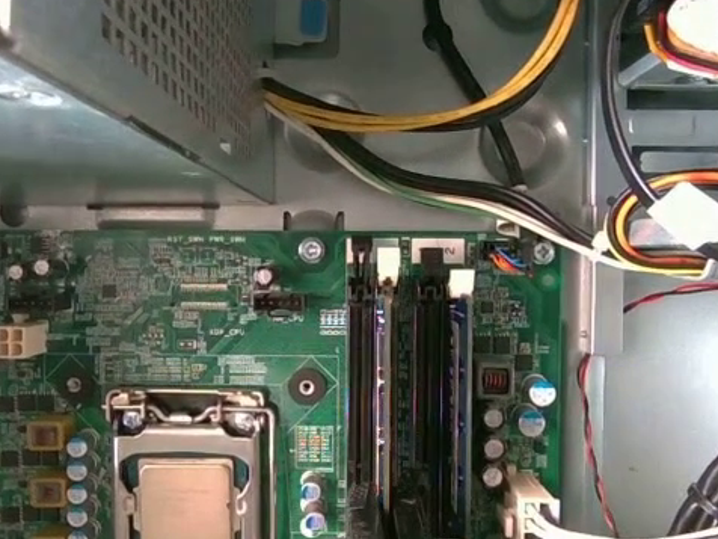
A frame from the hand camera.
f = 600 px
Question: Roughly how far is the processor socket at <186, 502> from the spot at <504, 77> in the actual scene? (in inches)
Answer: 6.7 inches

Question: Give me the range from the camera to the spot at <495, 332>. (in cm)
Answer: 18.9 centimetres

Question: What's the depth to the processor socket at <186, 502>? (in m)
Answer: 0.184 metres

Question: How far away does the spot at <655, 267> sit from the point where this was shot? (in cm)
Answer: 16.8 centimetres

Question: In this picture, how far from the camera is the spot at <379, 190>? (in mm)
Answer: 194 millimetres

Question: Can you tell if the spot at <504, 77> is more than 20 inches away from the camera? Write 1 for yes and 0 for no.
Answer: 0

